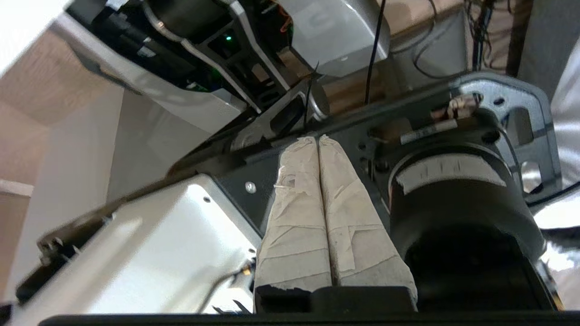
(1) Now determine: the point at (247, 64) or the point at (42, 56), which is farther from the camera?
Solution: the point at (42, 56)
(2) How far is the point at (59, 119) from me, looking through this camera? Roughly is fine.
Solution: 1195 mm
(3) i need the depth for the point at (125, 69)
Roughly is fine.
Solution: 617 mm
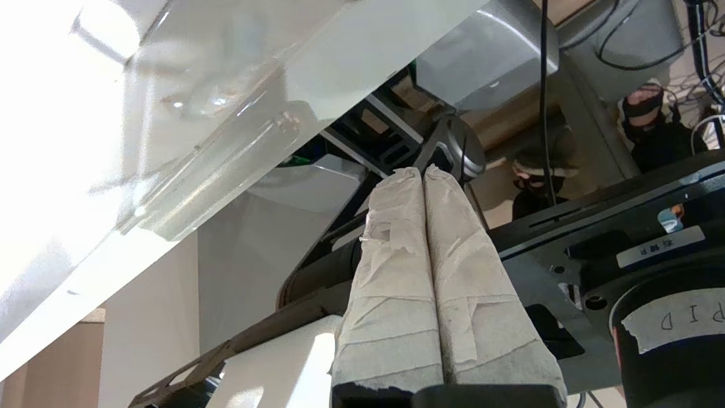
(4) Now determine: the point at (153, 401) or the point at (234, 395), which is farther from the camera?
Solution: the point at (153, 401)
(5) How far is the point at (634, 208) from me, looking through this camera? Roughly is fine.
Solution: 210 mm
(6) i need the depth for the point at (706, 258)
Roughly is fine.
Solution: 198 mm
